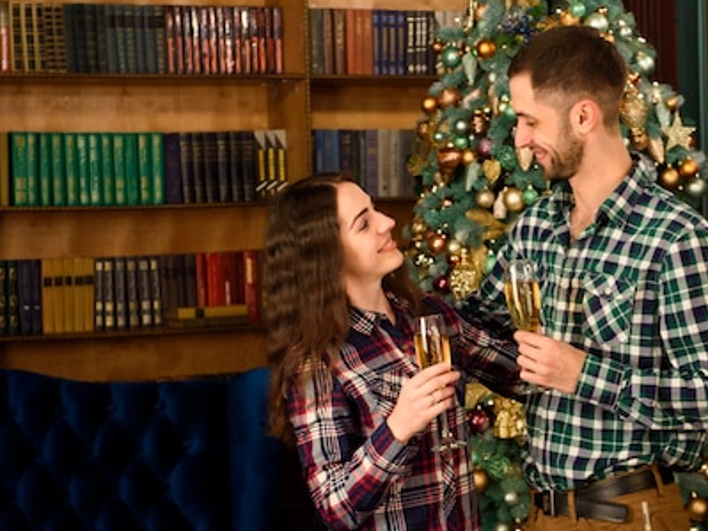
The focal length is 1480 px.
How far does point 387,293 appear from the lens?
7.72 ft

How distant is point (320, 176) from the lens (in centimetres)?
225

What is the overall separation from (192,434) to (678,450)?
1.11 m

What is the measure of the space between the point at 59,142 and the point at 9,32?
0.38m

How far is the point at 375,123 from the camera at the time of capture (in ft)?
17.9

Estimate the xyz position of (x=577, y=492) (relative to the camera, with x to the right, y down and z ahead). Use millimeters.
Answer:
(357, 363, 2342)

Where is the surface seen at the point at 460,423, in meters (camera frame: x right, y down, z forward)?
(0.16, 0.24, 2.20)

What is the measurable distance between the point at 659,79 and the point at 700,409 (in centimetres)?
296

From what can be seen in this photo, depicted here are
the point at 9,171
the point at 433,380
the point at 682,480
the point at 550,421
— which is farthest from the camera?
the point at 9,171

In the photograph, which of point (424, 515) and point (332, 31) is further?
point (332, 31)

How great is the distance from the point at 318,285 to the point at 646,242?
1.71 ft

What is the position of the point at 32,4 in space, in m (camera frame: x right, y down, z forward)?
(-1.03, -0.84, 4.79)

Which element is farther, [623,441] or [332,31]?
[332,31]

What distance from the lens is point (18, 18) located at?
4780 millimetres

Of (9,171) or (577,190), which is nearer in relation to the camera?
(577,190)

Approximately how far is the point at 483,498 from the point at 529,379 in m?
1.56

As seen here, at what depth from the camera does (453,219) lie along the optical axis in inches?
151

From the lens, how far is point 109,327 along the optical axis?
4.92 m

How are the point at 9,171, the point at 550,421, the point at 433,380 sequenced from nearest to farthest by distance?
1. the point at 433,380
2. the point at 550,421
3. the point at 9,171

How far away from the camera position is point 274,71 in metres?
5.08

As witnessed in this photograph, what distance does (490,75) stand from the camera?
146 inches

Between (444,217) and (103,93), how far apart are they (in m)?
1.75

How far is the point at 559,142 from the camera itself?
236 centimetres
